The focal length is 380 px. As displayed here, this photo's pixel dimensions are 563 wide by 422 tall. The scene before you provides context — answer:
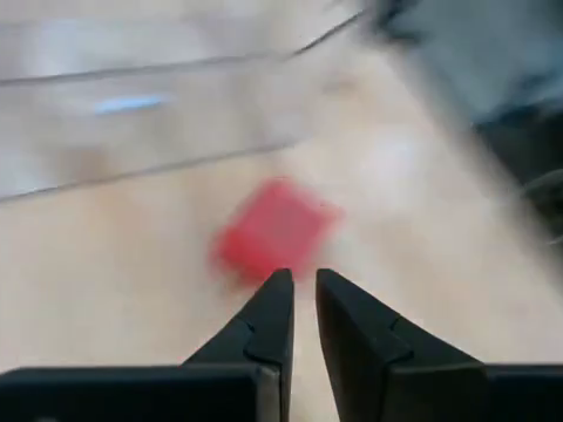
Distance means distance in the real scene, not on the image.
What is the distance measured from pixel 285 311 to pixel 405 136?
255 millimetres

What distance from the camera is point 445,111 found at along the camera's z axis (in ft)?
1.076

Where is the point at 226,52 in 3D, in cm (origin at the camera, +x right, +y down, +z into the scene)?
(-4.4, -12.7, 30.3)

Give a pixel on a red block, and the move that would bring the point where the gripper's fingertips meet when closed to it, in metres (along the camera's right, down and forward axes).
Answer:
(276,230), offset (-0.009, -0.010, 0.093)

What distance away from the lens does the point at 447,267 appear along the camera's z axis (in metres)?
0.247

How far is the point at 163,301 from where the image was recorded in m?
0.194

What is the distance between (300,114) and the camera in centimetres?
28.5

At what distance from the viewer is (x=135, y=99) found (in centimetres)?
25.6

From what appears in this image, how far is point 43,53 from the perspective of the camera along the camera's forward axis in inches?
10.16

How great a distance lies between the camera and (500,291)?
248mm

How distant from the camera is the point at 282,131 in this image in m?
0.271

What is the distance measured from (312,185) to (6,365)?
191 mm

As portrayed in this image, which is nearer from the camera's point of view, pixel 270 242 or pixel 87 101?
pixel 270 242

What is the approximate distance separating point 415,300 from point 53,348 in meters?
0.196

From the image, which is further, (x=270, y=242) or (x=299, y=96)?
(x=299, y=96)

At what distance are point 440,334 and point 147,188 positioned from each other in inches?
7.59

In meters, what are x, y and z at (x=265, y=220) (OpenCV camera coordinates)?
(-0.009, 0.005, 0.204)
